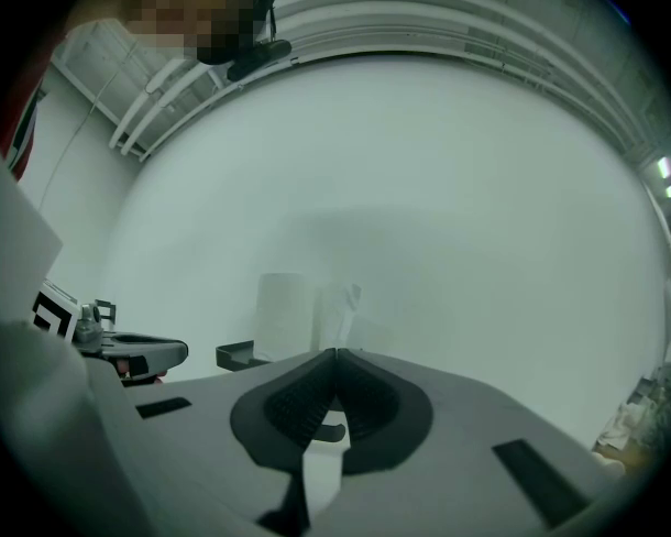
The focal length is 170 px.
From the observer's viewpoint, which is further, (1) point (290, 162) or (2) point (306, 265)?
(1) point (290, 162)

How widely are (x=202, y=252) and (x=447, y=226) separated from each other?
1.605ft

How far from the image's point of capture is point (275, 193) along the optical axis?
0.314 metres

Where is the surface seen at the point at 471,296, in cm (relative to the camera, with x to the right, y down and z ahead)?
(19.9, 4.2, 20.3)

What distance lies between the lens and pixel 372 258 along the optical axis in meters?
0.245

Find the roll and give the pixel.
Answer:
(285, 313)

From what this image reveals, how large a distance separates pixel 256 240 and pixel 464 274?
35.5cm

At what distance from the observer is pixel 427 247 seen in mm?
233

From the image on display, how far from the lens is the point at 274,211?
0.987 ft

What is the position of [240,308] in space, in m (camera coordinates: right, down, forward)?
(-0.168, 0.072, 0.266)

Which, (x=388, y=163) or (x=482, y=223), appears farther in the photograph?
(x=388, y=163)

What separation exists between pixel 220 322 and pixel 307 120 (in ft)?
1.853

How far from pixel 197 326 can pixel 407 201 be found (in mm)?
471

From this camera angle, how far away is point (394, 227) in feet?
0.820

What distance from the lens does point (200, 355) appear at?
0.855 ft

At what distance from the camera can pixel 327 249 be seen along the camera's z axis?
261 mm

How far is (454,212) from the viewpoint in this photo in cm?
23.6

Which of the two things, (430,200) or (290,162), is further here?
(290,162)
